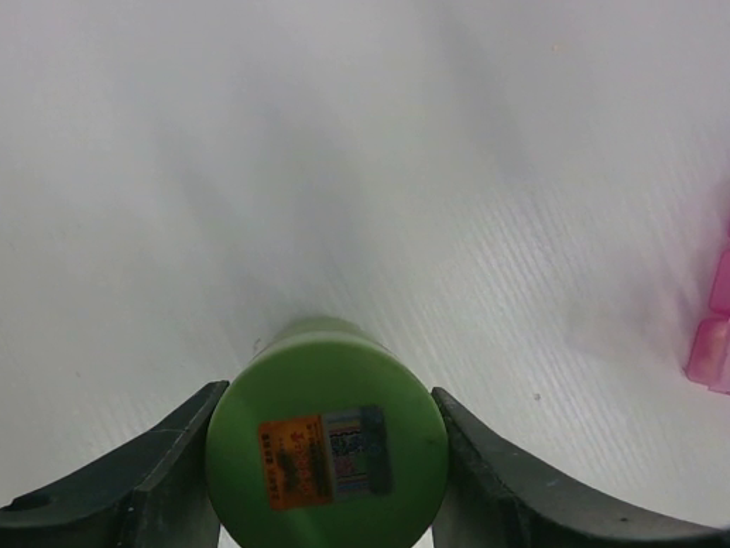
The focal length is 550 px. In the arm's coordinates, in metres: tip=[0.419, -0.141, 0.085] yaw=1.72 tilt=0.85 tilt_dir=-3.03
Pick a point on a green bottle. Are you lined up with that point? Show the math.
Green bottle: pixel (325, 451)
Where the gripper would land, going straight down: (325, 402)
Gap right in the picture ~ -0.002 m
Gap up in the picture ~ -0.004 m
Picture right, in the arm's axes = (cos(yaw), sin(yaw)) = (cos(1.72), sin(1.72)) = (-0.149, 0.989)
Picture up, in the arm's axes = (-sin(yaw), cos(yaw)) = (-0.989, -0.149)
Move = gap right * picture right + gap up * picture up = -0.002 * (-0.149, 0.989) + (-0.004) * (-0.989, -0.149) = (0.004, -0.001) m
New position = tip + move = (0.419, -0.141) + (0.004, -0.001) = (0.423, -0.142) m
Length of the move = sqrt(0.004**2 + (-0.001)**2) = 0.004 m
Lined up (within 0.02 m)? 0.004 < 0.02, so yes
